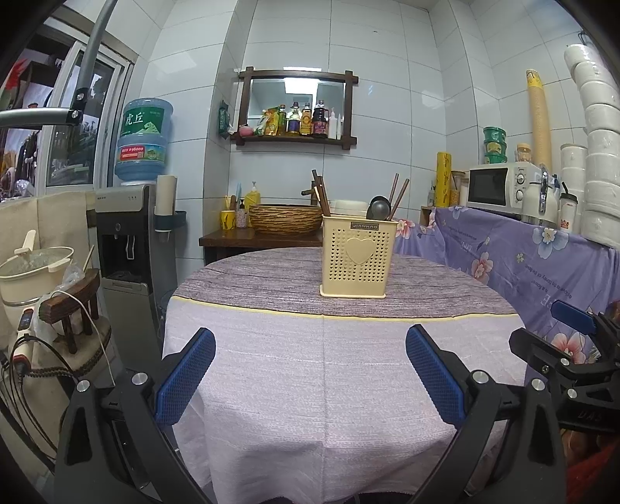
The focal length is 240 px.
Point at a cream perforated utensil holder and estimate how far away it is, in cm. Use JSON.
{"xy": [358, 245], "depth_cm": 42.9}
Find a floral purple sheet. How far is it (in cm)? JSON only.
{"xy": [513, 258], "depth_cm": 65.4}
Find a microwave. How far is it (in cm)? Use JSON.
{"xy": [498, 186], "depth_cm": 83.6}
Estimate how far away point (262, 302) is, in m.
0.416
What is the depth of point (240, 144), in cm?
132.4
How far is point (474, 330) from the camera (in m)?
0.321
